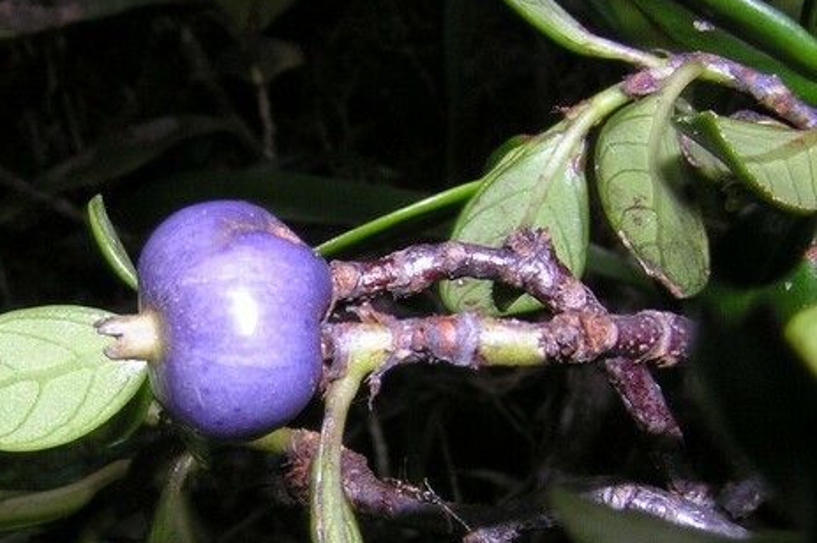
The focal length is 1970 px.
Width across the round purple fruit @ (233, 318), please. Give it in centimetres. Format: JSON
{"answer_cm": 1.2}
